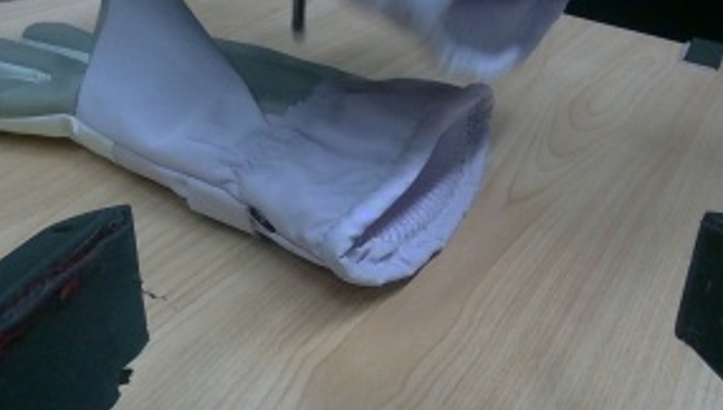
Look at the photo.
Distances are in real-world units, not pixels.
[INFO] distance from pixel [448, 315] to pixel [284, 160]: 71 millimetres
[INFO] direct distance pixel [484, 317]–pixel [223, 229]: 95 millimetres
[INFO] depth reading for pixel [484, 317]: 170 millimetres
[INFO] farther one between pixel [140, 365] and pixel [223, 229]: pixel [223, 229]
[INFO] pixel [286, 385] z-depth: 146 millimetres
[INFO] farther one between pixel [468, 385] and pixel [284, 160]: pixel [284, 160]
[INFO] depth of pixel [448, 315]: 170 millimetres
